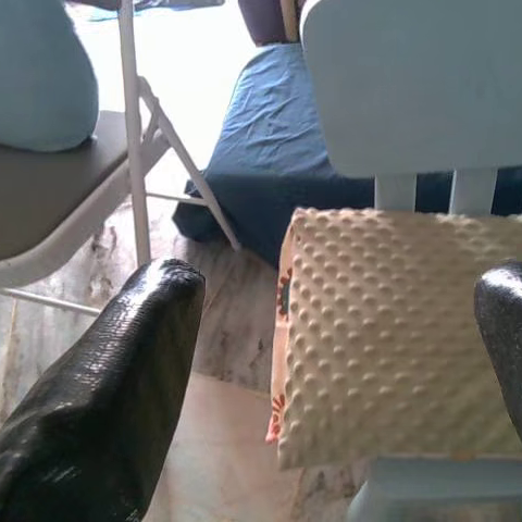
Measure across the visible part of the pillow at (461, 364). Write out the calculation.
Physical span ≈ 25.3 cm
Endpoints: (460, 457), (464, 216)
Apparent span = √((464 − 460)² + (457 − 216)²) = 241 px
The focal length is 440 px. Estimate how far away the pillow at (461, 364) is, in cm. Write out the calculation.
Distance from the camera = focal length × physical span ÷ apparent span = 440 × 25.3 ÷ 241 = 46.2 cm
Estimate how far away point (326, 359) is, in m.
0.420
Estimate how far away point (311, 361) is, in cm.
42.5
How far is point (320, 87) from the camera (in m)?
0.439
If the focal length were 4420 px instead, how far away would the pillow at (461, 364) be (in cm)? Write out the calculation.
Distance from the camera = focal length × physical span ÷ apparent span = 4420 × 25.3 ÷ 241 = 464.0 cm
